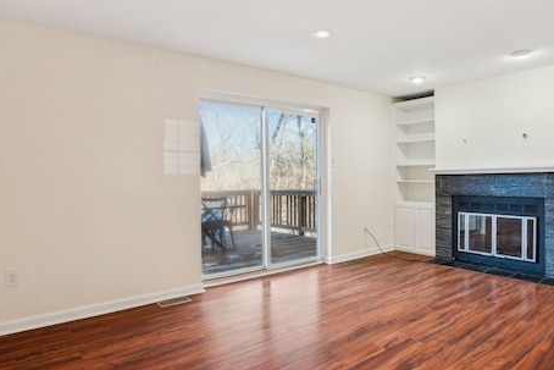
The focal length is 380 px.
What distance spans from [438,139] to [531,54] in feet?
5.49

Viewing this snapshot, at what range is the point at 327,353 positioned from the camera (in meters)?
2.41

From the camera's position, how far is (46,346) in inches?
108

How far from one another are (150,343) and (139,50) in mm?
2543

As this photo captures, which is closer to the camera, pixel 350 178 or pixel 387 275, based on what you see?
pixel 387 275

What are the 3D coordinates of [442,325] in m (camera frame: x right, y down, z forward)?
(1.28, 1.09, 2.78)

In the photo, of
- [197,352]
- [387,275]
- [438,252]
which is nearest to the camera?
[197,352]

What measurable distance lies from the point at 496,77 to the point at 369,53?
1941 mm

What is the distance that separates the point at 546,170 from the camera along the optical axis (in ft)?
12.9

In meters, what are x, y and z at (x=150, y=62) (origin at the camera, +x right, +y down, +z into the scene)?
(-1.16, -1.13, 3.69)

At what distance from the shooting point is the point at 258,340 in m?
2.68

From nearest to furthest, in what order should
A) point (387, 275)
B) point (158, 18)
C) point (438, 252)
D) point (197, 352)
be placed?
point (197, 352) < point (158, 18) < point (387, 275) < point (438, 252)

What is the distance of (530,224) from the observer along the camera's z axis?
4190 millimetres

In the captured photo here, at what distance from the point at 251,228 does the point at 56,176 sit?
2.06m

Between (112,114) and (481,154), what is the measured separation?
4.27 metres

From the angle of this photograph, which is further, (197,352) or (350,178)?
(350,178)

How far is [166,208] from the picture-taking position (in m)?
3.76

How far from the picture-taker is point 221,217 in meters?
4.36

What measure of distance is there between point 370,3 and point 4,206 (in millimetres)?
3107

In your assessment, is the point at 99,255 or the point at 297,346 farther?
the point at 99,255

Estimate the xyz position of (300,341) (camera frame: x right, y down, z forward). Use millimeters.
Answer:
(173, 1106, 2618)

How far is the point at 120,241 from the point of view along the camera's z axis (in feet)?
11.5

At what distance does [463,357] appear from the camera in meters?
2.26
